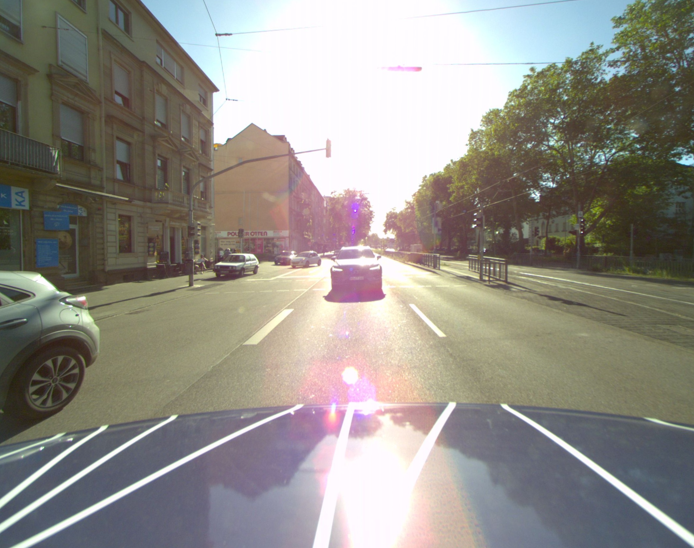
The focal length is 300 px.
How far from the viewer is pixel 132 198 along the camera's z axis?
14.8 m

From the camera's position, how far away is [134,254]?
15.1 m

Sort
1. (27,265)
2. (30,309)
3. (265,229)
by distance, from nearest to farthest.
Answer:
(30,309) → (27,265) → (265,229)

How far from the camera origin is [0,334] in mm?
2733

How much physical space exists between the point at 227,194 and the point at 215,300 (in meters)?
44.4

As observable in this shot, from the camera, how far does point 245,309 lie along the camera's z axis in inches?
349

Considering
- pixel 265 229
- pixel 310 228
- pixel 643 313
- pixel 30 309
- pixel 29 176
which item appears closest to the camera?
pixel 30 309

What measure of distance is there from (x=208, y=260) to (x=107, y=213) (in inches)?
370

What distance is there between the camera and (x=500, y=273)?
12262 mm

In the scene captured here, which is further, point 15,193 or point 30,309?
point 15,193

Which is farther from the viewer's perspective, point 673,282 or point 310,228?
point 310,228

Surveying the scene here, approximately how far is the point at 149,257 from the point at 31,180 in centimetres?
630

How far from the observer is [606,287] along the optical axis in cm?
1132

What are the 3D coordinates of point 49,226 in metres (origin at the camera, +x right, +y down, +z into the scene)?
(-10.63, -1.73, 10.71)

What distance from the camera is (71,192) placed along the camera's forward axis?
11630mm

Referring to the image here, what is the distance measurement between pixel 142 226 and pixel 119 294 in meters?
4.90

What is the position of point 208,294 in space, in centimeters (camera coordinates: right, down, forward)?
(-571, 83, 1239)

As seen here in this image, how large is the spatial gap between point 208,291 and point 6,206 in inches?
264

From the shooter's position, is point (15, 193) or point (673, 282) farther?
point (673, 282)

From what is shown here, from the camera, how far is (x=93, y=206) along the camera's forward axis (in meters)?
12.6

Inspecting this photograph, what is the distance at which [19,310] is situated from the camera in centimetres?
299

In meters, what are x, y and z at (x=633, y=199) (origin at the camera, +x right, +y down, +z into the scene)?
(33.87, -8.81, 33.88)

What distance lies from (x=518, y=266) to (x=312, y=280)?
54.7ft
